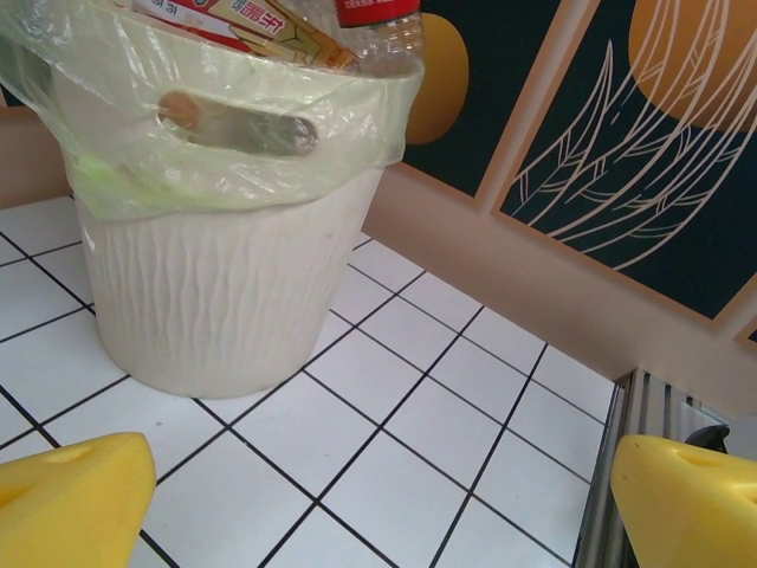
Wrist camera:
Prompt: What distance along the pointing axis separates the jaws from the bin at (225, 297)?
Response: 23 cm

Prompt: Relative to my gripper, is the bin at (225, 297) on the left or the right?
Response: left

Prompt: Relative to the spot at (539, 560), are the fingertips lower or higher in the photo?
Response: higher

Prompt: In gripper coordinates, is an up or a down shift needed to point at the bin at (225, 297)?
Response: down

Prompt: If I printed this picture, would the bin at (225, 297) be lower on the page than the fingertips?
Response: no

